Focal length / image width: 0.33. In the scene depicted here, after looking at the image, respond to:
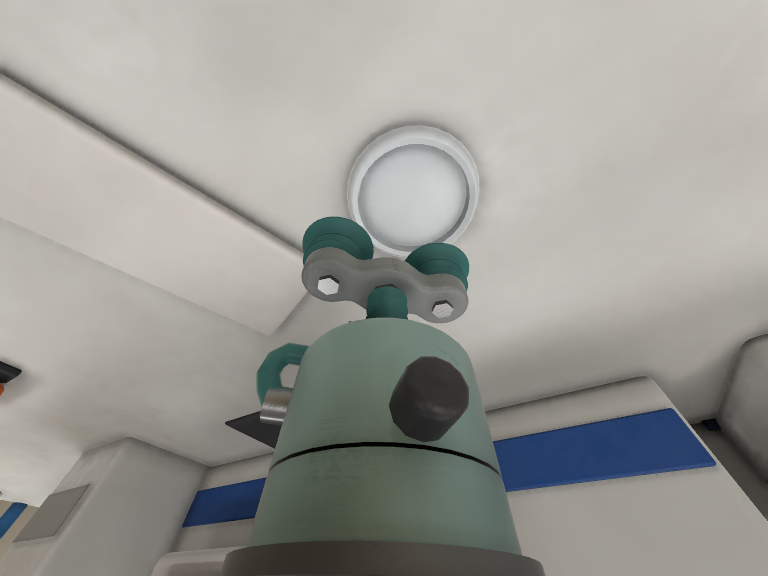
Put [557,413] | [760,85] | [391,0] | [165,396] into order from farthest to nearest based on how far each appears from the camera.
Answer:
[165,396] > [557,413] > [760,85] > [391,0]

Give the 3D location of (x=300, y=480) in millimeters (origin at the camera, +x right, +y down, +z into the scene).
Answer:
(-14, 32, 46)

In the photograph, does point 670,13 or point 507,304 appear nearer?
point 670,13

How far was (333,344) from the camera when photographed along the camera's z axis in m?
0.07

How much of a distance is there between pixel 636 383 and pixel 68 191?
0.81 m

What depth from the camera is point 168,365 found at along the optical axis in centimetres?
49.6

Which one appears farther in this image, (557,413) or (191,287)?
(557,413)

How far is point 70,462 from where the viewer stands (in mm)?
834

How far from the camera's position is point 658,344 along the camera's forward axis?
0.43 meters

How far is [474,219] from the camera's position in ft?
1.00

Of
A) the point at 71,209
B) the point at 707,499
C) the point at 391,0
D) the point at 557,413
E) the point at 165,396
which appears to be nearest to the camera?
the point at 391,0

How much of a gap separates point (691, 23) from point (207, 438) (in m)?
1.01

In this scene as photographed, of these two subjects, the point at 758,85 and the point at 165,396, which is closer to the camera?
the point at 758,85

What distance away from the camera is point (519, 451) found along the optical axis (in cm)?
49.2

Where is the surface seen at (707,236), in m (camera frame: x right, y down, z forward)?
(0.361, -0.058, 0.311)

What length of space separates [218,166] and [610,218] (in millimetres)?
410

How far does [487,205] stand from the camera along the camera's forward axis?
293mm

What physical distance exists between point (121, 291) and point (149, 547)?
69.2 centimetres

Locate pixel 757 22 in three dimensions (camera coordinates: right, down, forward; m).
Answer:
(0.270, -0.192, 0.201)

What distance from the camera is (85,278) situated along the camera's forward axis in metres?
0.37

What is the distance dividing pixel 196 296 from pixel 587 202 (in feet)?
1.55

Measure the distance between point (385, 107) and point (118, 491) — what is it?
0.97 meters

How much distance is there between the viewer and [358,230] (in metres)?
0.12
